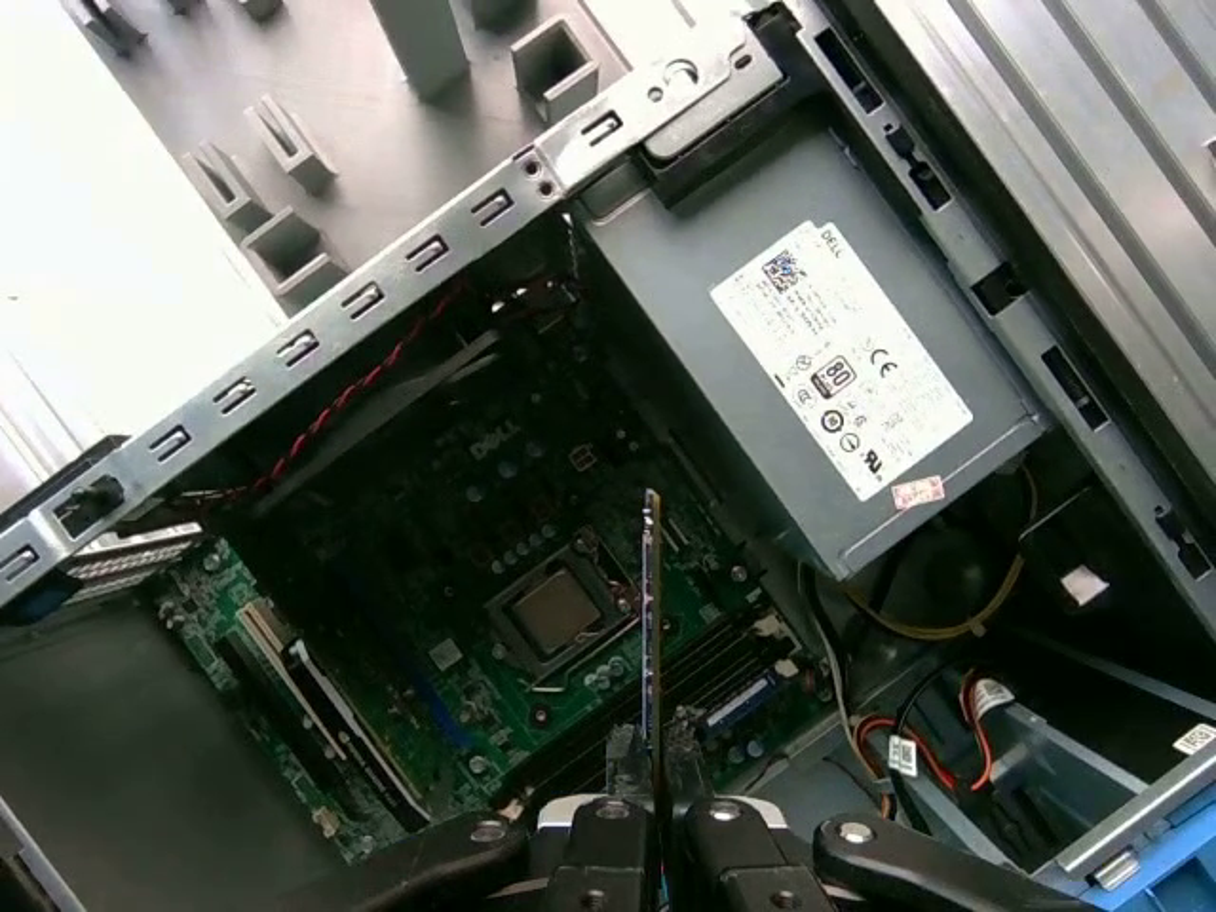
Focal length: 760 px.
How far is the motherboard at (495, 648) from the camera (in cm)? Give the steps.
True size ≈ 24.5 cm
Opposite edges: (294, 788), (708, 501)
Apparent size = √((708 - 294)² + (788 - 501)²) = 504 px
Depth = focal length · true size / apparent size = 760 · 24.5 / 504 = 36.9 cm
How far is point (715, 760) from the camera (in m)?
0.362
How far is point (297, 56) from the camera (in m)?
0.367
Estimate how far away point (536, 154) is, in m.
0.208
